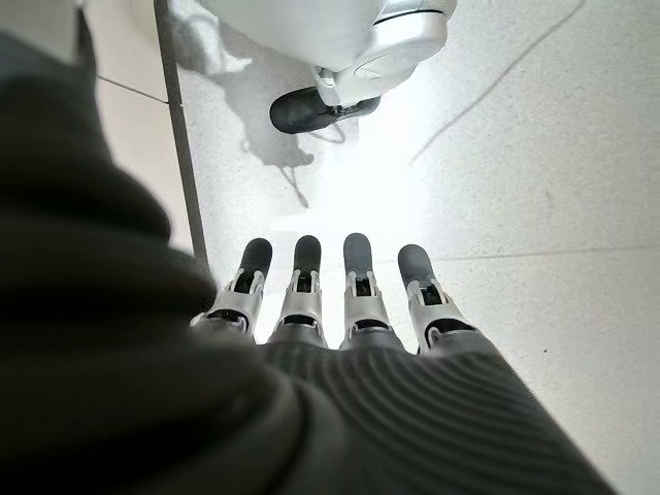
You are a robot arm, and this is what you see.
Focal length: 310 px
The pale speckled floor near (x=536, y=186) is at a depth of 524 mm.
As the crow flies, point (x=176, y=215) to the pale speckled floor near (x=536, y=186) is 598 mm.
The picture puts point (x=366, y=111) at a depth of 503 mm.
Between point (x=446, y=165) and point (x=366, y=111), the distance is 167 mm.
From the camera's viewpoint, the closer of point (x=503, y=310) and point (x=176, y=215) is point (x=176, y=215).
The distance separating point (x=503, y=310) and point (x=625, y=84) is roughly 420 mm.
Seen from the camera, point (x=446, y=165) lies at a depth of 530 mm.
